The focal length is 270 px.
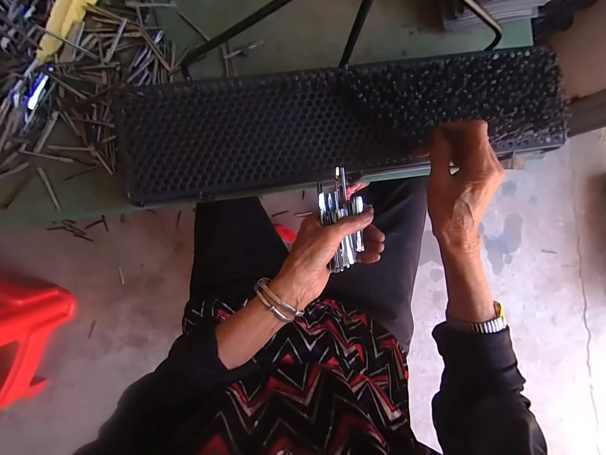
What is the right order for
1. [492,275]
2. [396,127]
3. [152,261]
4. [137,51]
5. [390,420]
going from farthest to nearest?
[492,275], [152,261], [137,51], [396,127], [390,420]

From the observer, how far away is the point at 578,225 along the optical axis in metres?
1.155

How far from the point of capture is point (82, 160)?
39.9cm

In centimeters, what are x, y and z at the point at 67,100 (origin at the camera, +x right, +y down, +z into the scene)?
(-34.4, -18.5, 38.9)

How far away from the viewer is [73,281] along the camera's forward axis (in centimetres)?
97.8

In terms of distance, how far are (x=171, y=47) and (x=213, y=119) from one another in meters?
0.160

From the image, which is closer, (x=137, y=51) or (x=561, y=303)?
(x=137, y=51)

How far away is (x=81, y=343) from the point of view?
0.984 metres

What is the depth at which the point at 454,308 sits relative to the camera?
0.336m

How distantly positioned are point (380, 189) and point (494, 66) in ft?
0.833

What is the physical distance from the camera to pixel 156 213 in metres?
0.980

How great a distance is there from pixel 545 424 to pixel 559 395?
14.4cm

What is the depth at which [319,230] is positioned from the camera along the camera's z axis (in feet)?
1.004

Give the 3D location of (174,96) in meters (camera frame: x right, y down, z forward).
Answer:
(-0.168, -0.172, 0.349)

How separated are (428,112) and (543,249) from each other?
118.6cm

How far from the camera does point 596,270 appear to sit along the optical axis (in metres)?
1.151

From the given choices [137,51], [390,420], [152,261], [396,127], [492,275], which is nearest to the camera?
[390,420]

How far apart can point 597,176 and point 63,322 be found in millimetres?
2202

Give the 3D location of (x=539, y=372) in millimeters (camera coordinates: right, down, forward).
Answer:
(1031, 630, 1162)

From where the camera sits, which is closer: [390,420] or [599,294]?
[390,420]

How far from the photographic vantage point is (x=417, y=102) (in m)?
0.343

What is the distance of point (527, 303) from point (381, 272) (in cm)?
112.6
